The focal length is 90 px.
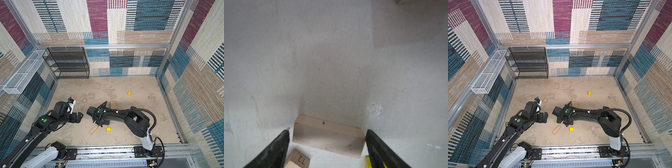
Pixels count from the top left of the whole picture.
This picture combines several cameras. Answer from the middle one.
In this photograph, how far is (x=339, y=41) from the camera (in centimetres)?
9.1

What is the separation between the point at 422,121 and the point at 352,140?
0.077 m

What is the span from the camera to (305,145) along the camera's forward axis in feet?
0.327

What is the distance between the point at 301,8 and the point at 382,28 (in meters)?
0.076

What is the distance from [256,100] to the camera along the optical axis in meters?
0.105

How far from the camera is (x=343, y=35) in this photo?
0.090 meters

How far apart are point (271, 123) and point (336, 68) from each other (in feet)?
0.334

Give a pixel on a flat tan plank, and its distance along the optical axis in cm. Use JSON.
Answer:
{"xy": [325, 141], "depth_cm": 9.9}

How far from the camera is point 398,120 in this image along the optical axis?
0.109 metres

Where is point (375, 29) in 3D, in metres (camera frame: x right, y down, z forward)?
(0.035, -0.047, 0.089)

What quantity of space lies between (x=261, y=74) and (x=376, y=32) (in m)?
0.125

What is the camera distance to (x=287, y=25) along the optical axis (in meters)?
0.088

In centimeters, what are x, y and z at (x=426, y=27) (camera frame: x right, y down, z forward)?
(7.8, -4.7, 8.9)

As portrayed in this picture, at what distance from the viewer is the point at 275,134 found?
115mm

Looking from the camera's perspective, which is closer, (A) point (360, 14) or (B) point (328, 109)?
(A) point (360, 14)

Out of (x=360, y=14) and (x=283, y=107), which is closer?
(x=360, y=14)

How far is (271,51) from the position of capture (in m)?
0.093
